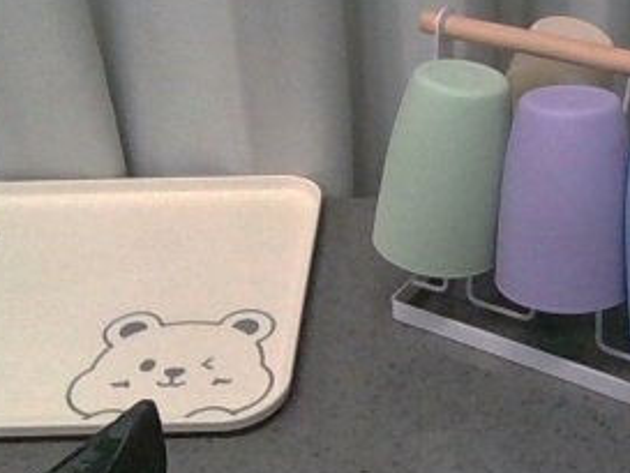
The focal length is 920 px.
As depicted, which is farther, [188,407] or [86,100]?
[86,100]

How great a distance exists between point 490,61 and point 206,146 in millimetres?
263

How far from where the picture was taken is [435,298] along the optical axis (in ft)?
1.911

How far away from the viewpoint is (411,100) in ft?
1.617

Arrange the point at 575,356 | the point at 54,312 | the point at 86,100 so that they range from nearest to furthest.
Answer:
the point at 575,356 < the point at 54,312 < the point at 86,100

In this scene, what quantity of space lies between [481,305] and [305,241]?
150mm

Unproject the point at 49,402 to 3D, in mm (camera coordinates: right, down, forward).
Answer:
(-148, 94, 546)

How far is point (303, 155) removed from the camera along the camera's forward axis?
0.715 m

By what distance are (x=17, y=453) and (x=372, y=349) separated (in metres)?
0.202

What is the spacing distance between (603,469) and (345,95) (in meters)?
0.350

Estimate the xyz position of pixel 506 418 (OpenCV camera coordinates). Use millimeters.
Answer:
(105, 99, 494)

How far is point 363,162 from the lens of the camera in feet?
2.390

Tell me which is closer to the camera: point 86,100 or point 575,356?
point 575,356

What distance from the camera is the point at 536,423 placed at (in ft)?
1.605

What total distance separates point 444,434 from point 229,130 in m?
0.318

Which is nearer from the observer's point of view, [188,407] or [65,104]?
[188,407]

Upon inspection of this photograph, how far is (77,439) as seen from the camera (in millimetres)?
520

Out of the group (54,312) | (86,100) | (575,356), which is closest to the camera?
(575,356)

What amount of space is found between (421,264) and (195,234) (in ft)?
0.750

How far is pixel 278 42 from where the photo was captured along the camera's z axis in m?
0.665

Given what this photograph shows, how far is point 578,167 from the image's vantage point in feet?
1.444

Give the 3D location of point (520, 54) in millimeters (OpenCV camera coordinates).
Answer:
(119, -106, 522)

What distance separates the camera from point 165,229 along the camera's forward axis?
700mm
